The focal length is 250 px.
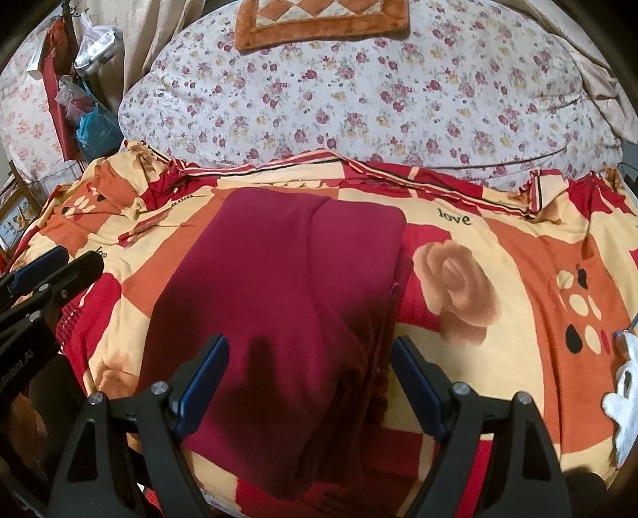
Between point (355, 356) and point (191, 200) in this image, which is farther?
point (191, 200)

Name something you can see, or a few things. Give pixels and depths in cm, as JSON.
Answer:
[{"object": "folded maroon garment", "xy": [287, 287], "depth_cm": 16.1}]

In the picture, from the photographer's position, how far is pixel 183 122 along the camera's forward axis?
1.645ft

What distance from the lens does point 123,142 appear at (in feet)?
2.103

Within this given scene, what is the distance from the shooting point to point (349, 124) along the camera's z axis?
1.307ft

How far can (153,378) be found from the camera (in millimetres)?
148

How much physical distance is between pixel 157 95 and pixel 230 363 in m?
0.823

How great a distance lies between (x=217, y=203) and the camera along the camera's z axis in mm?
410

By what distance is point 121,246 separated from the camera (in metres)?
0.366

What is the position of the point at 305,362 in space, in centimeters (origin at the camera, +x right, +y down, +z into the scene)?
(-0.2, 4.9, 12.5)

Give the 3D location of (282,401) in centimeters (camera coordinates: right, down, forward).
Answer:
(-1.4, 6.8, 11.6)

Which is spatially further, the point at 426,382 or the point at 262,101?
the point at 262,101

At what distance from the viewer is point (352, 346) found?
12.4 cm

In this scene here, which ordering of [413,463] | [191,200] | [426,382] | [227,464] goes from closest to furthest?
[426,382]
[227,464]
[413,463]
[191,200]

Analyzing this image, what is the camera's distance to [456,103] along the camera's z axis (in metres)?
0.323

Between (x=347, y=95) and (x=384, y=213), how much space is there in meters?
0.347

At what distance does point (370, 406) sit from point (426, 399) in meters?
0.083

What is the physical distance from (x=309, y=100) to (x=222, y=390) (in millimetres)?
501
